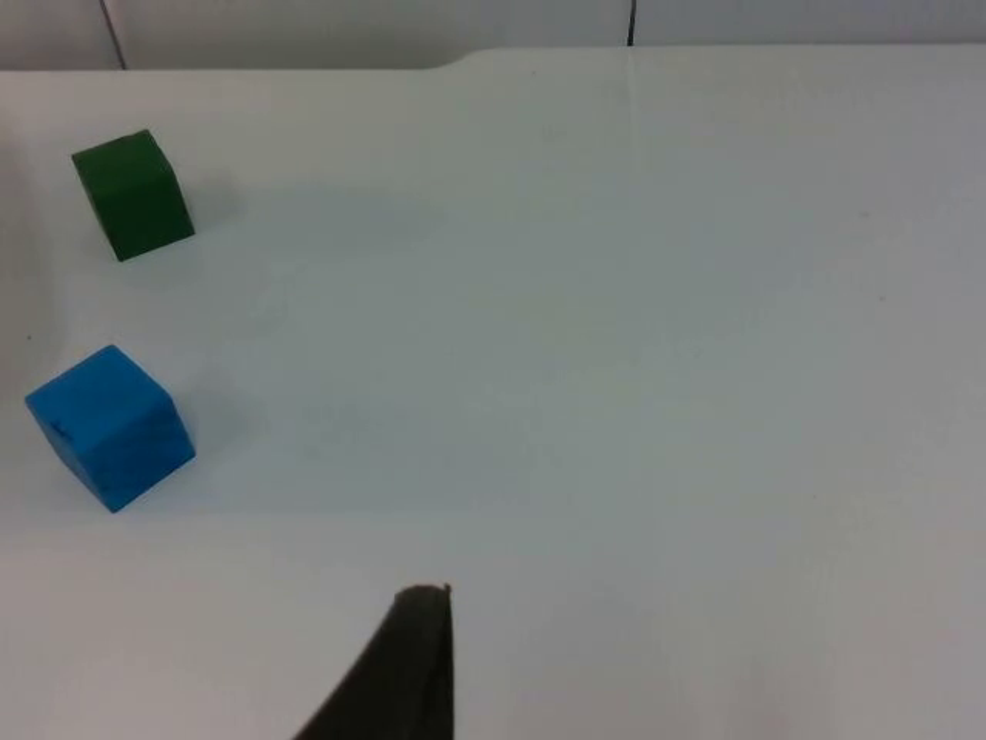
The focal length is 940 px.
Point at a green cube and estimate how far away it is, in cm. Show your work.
Location: (128, 178)
Endpoints: (114, 140), (153, 247)
Apparent span = sqrt((153 - 114)^2 + (247 - 140)^2) = 114 px
Actual span ≈ 6.6 cm
Distance = focal length * actual span / apparent span = 940 * 6.6 / 114 = 54.4 cm
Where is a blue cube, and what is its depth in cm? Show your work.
Location: (111, 423)
Endpoints: (73, 367), (153, 482)
Apparent span = sqrt((153 - 73)^2 + (482 - 367)^2) = 140 px
Actual span ≈ 6.7 cm
Distance = focal length * actual span / apparent span = 940 * 6.7 / 140 = 45.0 cm
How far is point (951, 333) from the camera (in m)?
0.526
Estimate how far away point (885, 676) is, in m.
0.400
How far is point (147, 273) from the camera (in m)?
0.571
